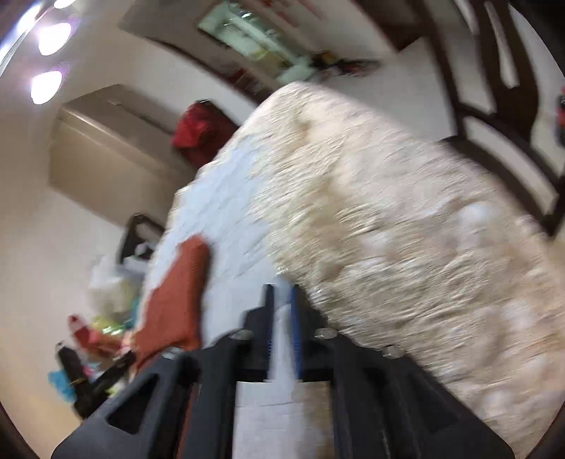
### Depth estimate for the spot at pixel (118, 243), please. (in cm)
113.4 cm

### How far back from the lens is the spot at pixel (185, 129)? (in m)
0.887 m

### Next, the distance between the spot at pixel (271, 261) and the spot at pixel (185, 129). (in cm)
100.3 cm

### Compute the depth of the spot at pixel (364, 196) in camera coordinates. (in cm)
10.3 cm

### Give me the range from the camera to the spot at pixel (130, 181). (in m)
1.018 m

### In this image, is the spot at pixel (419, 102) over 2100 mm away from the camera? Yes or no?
no

